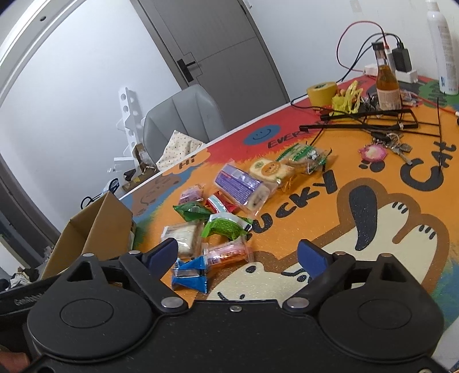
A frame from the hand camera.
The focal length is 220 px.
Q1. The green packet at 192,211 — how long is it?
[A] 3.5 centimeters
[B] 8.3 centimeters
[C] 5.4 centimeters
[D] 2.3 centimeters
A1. [C] 5.4 centimeters

